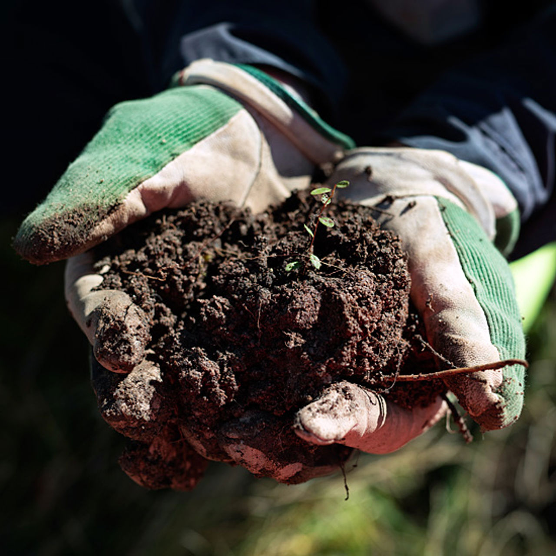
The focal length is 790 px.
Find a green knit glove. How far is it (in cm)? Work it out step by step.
Position in the image: (183, 157)
Opposite edges: (19, 229), (309, 109)
Apparent size = sqrt((309 - 19)**2 + (229 - 109)**2) = 314 px
Actual size ~ 16.5 cm
Distance = focal length * actual size / apparent size = 790 * 16.5 / 314 = 41.5 cm
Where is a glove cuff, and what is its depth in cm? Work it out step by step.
Position in the image: (427, 180)
Opposite edges: (342, 162), (516, 203)
Apparent size = sqrt((516 - 342)**2 + (203 - 162)**2) = 179 px
Actual size ~ 9.7 cm
Distance = focal length * actual size / apparent size = 790 * 9.7 / 179 = 42.8 cm
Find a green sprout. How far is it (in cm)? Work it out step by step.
Position in the image: (319, 220)
Opposite edges: (294, 269), (342, 180)
Apparent size = sqrt((342 - 294)**2 + (269 - 180)**2) = 101 px
Actual size ~ 5.0 cm
Distance = focal length * actual size / apparent size = 790 * 5.0 / 101 = 39.1 cm
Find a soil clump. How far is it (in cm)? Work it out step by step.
Position in the image: (251, 335)
Opposite edges: (98, 398), (407, 271)
Apparent size = sqrt((407 - 98)**2 + (398 - 271)**2) = 334 px
Actual size ~ 16.0 cm
Distance = focal length * actual size / apparent size = 790 * 16.0 / 334 = 37.8 cm
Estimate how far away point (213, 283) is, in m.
0.391
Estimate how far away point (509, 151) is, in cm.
47.2
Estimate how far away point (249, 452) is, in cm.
36.6
